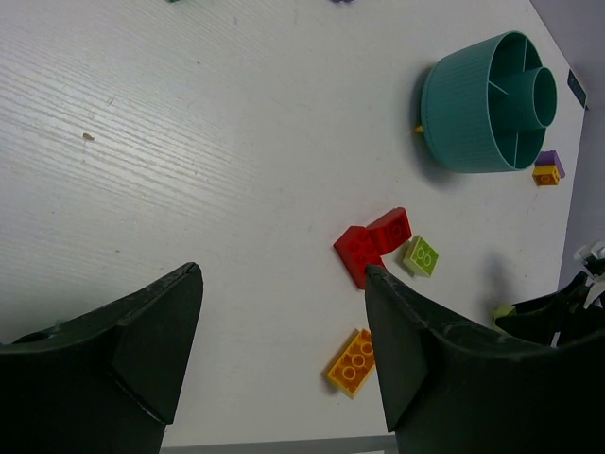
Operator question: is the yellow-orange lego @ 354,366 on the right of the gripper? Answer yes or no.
yes

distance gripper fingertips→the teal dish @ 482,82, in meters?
0.329 meters

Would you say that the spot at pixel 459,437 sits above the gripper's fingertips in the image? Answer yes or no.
no

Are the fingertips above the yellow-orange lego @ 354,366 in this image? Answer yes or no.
yes

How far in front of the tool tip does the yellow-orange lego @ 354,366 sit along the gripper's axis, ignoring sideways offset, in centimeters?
5.0 centimeters

